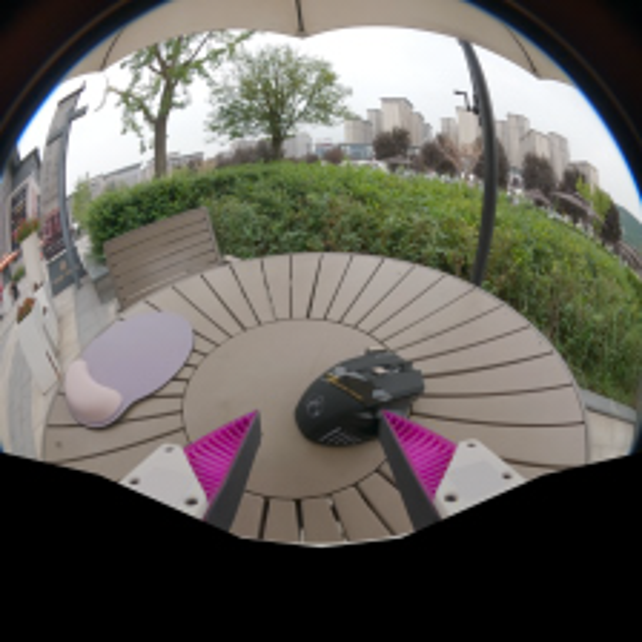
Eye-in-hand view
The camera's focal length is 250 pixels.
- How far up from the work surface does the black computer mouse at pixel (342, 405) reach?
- About 4.3 cm
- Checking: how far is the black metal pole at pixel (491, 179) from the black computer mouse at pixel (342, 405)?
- About 82.6 cm
